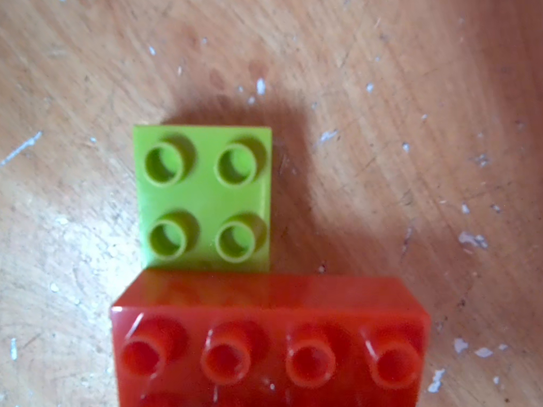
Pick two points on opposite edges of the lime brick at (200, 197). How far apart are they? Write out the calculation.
Real size ≈ 3.0 cm
Edges: (137, 197), (270, 199)
Size in pixels = √((270 − 137)² + (199 − 197)²) = 133 px
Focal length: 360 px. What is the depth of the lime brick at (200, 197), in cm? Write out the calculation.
Depth = focal length × real size ÷ size in pixels = 360 × 3.0 ÷ 133 = 8.1 cm
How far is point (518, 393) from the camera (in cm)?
11.9
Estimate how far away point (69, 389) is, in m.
0.121
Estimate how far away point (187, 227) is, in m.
0.083
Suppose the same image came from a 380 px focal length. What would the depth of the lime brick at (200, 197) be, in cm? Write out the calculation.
Depth = focal length × real size ÷ size in pixels = 380 × 3.0 ÷ 133 = 8.6 cm
